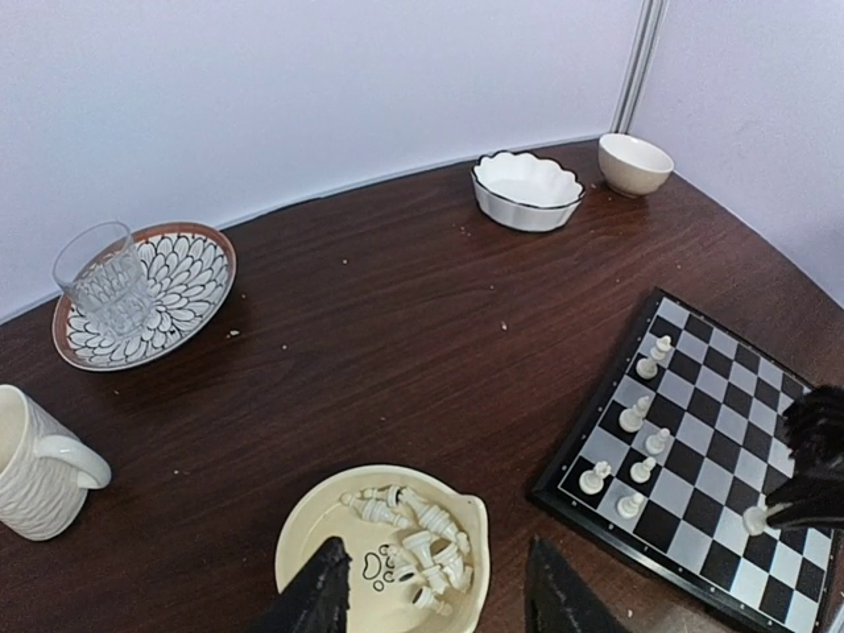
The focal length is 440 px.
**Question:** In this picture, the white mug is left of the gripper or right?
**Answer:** left

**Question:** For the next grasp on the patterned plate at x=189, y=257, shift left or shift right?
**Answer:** left

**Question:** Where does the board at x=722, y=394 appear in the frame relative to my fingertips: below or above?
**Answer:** above

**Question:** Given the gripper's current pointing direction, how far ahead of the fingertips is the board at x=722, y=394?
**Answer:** 23.2 cm

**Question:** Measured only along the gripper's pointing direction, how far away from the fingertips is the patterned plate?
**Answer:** 35.8 cm

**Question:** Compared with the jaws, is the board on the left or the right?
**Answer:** right

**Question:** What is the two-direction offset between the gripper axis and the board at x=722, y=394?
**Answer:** 26.2 cm to the right; 11.1 cm down

